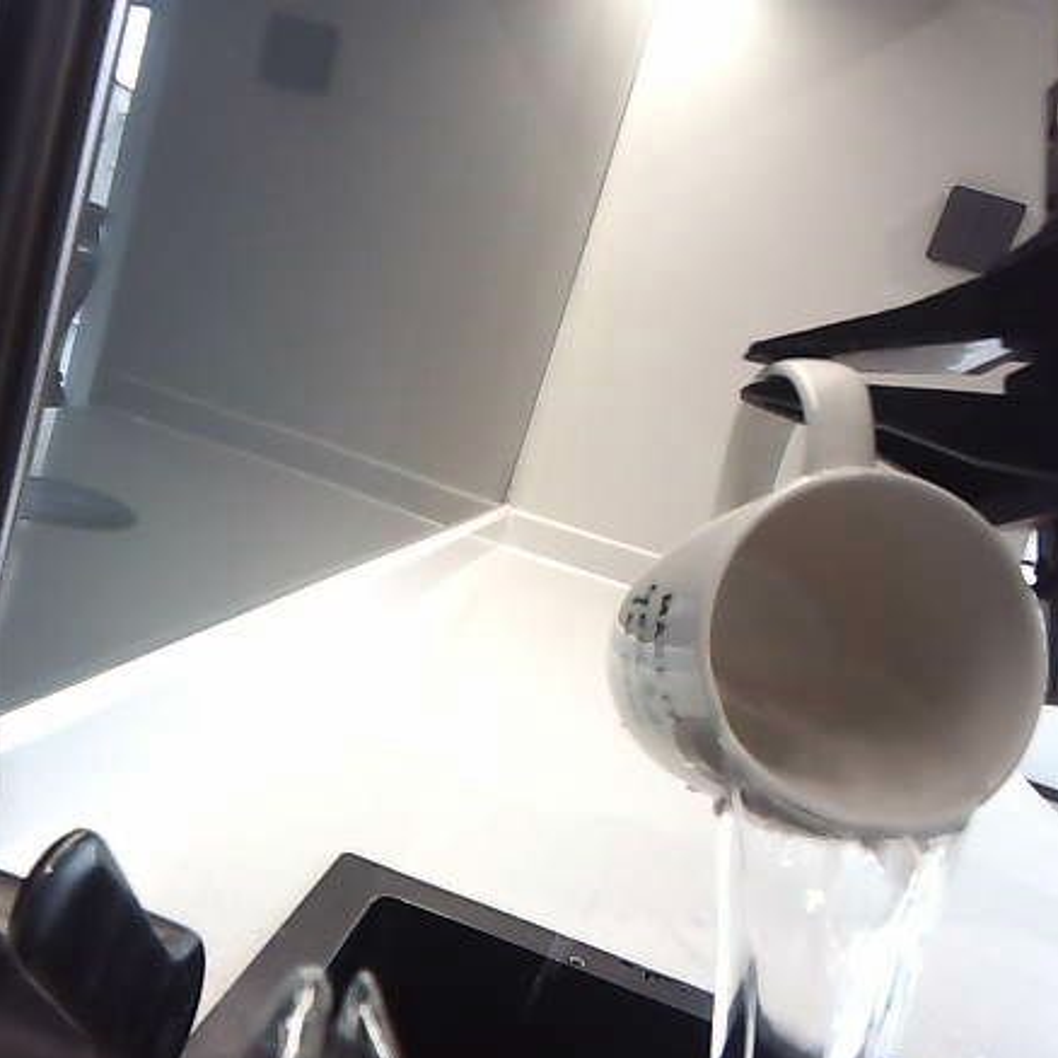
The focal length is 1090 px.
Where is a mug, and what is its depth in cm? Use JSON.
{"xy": [832, 658], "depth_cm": 30.2}
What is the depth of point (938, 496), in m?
0.273
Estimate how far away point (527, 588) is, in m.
1.289
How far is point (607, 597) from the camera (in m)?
1.380
